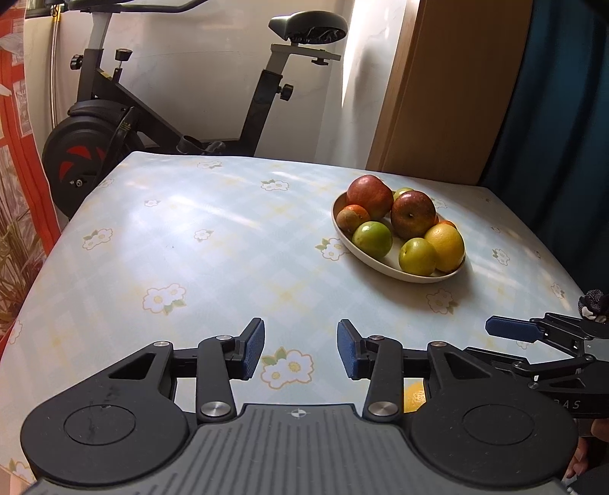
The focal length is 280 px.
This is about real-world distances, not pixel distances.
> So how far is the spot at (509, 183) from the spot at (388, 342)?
I'd say 77.3 cm.
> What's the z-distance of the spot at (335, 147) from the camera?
92.6 cm from the camera.
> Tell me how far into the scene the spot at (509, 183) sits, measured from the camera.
60.1 cm from the camera.
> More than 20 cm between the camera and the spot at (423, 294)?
Yes.
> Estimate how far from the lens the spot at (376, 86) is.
That's 59.1 cm.
